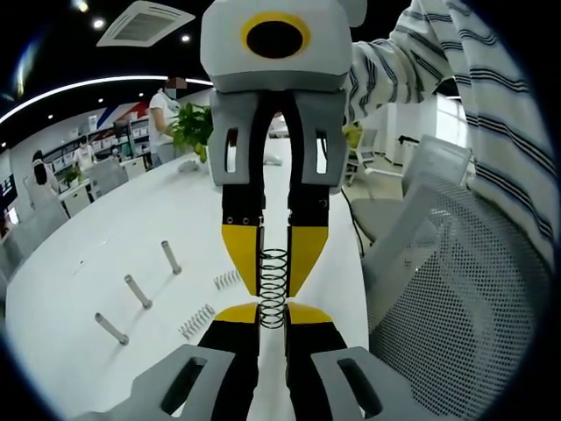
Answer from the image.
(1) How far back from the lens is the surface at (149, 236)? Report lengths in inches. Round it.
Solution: 14in
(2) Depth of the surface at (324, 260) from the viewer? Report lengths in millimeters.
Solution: 276mm
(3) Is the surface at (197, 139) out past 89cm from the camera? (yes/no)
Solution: No
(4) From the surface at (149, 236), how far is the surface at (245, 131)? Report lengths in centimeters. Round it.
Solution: 39cm
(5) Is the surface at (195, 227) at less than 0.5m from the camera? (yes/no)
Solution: Yes
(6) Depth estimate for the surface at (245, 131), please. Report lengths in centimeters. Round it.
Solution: 10cm
